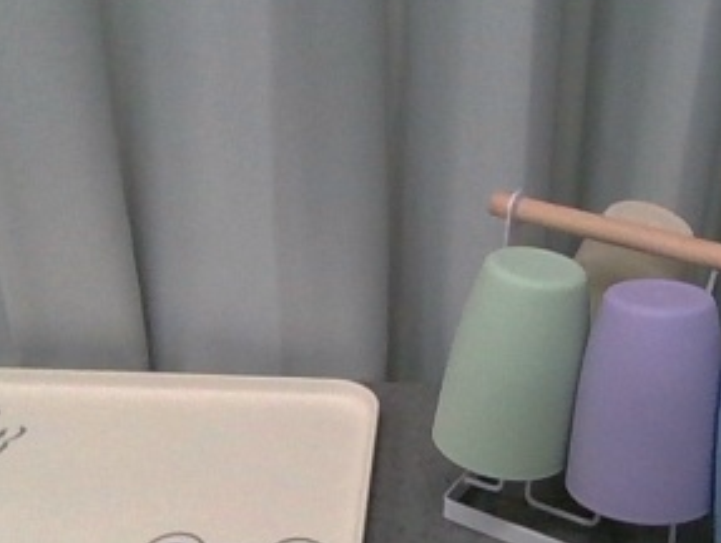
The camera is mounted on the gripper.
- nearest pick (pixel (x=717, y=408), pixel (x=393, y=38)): Pixel (x=717, y=408)
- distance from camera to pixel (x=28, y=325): 721 millimetres
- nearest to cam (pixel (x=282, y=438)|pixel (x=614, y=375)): Pixel (x=614, y=375)
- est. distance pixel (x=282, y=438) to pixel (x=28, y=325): 209 millimetres
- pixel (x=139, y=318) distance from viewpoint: 730 millimetres
